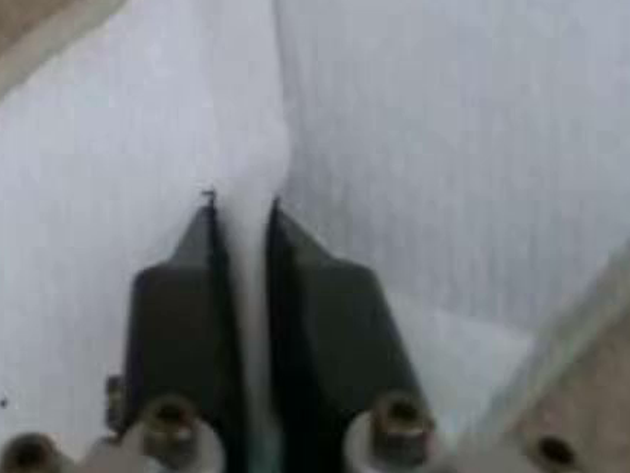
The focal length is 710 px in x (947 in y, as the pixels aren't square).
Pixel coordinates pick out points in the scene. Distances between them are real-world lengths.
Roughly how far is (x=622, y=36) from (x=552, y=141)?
0.72 inches

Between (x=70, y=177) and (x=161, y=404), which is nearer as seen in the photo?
(x=161, y=404)

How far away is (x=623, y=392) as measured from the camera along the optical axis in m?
0.135

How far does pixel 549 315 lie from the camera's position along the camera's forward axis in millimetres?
140

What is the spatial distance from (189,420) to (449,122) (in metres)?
0.073

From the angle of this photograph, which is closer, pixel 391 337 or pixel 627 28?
pixel 391 337

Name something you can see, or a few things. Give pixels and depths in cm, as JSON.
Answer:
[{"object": "white slipper", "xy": [498, 12], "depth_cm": 13.8}]

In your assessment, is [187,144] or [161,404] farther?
[187,144]

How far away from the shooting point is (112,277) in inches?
5.24

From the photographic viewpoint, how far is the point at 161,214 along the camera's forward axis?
133 millimetres

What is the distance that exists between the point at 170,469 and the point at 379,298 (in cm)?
4.1

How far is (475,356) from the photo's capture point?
13.9 cm

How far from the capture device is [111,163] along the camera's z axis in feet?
0.432

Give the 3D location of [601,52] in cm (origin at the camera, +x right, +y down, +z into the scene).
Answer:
(5.1, -2.5, 13.9)

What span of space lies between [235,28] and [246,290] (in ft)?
0.126

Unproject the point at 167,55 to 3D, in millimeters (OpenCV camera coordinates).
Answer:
(-29, -26, 133)

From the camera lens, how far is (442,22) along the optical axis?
0.452 ft

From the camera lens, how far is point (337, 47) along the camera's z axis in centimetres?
13.7
